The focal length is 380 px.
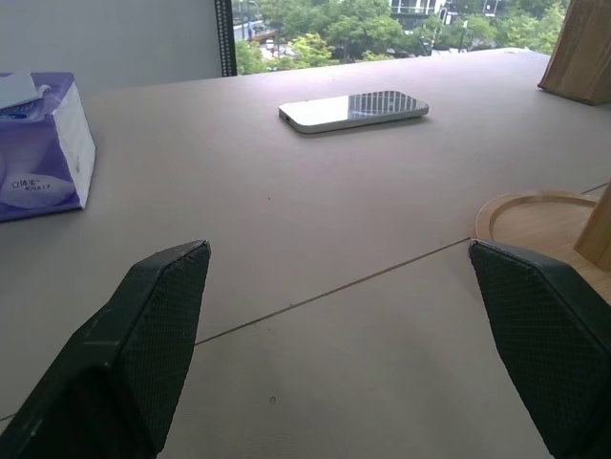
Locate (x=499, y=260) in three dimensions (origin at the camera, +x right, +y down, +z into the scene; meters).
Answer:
(0.045, 0.007, 0.086)

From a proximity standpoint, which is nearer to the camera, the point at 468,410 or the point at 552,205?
the point at 468,410

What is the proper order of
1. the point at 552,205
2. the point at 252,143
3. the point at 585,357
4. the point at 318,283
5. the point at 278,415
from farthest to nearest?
the point at 252,143 > the point at 552,205 > the point at 318,283 > the point at 278,415 > the point at 585,357

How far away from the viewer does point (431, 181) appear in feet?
0.917

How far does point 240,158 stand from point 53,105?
131mm

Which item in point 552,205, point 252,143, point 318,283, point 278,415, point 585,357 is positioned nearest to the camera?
point 585,357

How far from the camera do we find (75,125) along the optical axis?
24.7 cm

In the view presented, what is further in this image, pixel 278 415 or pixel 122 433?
pixel 278 415

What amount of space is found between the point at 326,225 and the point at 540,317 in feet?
0.534

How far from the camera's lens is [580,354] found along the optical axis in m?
0.061

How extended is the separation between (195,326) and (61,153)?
189 mm

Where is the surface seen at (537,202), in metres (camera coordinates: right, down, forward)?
(0.154, -0.019, 0.247)

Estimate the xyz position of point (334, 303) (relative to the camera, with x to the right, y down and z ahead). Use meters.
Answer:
(0.014, 0.033, 0.176)

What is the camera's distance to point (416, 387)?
0.137m

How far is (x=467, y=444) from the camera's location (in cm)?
11.7

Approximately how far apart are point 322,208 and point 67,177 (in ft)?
0.518

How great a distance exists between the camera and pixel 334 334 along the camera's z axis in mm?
160

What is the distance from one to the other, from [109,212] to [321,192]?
0.453 feet

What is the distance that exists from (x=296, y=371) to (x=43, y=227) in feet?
0.598

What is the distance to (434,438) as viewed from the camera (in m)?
0.120

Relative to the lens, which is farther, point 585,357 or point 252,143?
point 252,143

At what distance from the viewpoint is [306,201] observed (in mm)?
253

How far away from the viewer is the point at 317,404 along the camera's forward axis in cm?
13.2
